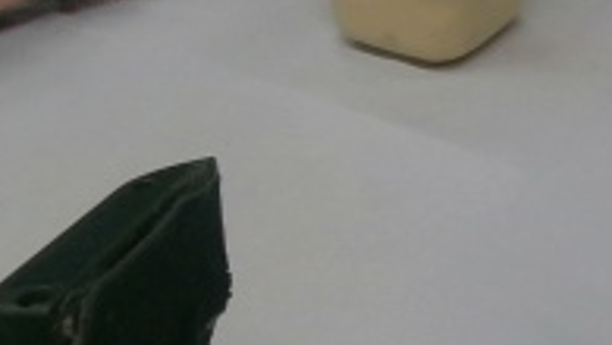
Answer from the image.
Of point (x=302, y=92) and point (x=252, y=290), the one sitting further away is point (x=302, y=92).
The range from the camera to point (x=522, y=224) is 23 cm.
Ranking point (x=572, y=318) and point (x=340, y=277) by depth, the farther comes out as point (x=340, y=277).
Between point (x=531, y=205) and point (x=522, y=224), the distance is 1 cm.
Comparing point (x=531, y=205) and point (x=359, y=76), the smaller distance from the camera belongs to point (x=531, y=205).
